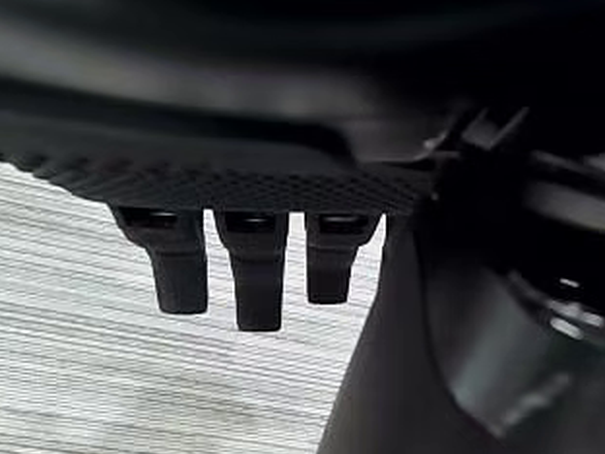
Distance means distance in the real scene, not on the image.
Length of the straight line joining the spot at pixel column 4, row 445 and the spot at pixel column 45, row 433? Around 3.3cm
Which is the far one, the spot at pixel column 4, row 218 or the spot at pixel column 348, row 189? The spot at pixel column 4, row 218
Taking 130cm as the threshold, is the spot at pixel column 4, row 445 beyond it from the camera? No
So how far away from us is the spot at pixel column 394, row 127 in this picture? Around 5.9cm
